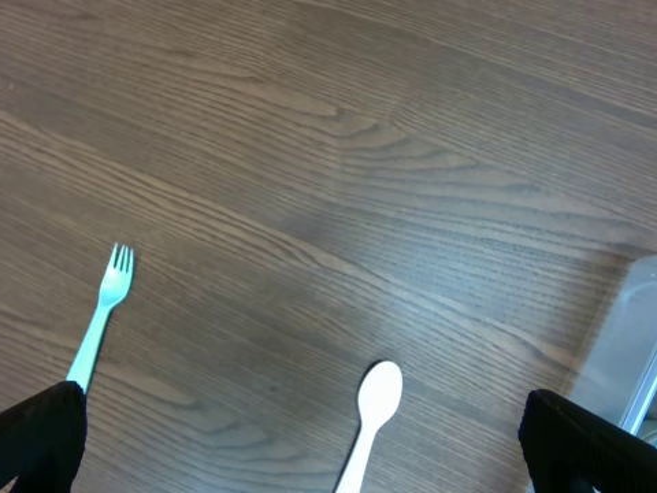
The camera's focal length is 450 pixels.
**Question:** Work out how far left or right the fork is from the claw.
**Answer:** For the fork: 16.6 centimetres to the left.

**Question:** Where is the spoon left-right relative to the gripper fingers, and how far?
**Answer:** Roughly 6.0 centimetres to the right for the spoon.

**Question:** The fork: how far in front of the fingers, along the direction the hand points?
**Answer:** Looks like 26.9 centimetres.

